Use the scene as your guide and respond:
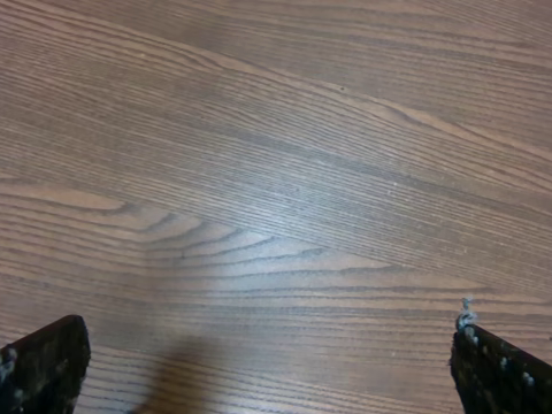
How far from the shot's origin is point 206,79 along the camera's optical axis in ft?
1.166

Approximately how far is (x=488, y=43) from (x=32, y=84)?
46.8cm

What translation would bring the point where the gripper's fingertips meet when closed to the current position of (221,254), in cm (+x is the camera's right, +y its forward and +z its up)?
(-4.8, 23.9, -0.9)

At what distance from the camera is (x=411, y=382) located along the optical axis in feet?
1.137

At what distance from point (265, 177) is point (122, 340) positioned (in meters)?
0.187

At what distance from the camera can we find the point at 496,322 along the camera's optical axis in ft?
1.213

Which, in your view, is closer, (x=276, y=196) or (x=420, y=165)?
(x=276, y=196)

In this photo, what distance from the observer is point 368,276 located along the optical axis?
0.354 m

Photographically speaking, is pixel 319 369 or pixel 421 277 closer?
pixel 319 369

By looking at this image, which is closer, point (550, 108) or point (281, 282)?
point (281, 282)

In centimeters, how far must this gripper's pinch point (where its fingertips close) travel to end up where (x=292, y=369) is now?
26.1

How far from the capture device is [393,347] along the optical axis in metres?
0.349

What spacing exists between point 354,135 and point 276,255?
14.3 centimetres

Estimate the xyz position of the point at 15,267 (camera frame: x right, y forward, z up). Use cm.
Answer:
(-21.5, 30.5, -5.0)

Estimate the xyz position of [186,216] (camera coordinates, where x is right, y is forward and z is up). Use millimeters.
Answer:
(-80, 334, -9)

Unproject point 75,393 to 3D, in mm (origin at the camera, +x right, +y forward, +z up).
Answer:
(-49, 90, -45)

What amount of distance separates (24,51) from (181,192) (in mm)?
189

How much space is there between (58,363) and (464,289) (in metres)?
0.374

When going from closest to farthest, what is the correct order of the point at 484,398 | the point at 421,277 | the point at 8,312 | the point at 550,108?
the point at 484,398
the point at 8,312
the point at 421,277
the point at 550,108

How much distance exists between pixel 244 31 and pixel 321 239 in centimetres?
21.8

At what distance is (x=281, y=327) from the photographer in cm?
33.4

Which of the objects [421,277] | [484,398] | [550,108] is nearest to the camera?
[484,398]

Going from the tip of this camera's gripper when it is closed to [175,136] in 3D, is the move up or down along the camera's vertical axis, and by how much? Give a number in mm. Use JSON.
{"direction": "up", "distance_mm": 99}

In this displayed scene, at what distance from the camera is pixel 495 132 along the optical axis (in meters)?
0.400

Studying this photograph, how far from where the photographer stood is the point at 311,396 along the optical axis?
330mm

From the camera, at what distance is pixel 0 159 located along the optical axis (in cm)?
31.5

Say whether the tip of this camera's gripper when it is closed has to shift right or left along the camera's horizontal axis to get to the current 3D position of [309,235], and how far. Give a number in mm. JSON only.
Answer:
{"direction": "right", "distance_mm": 33}
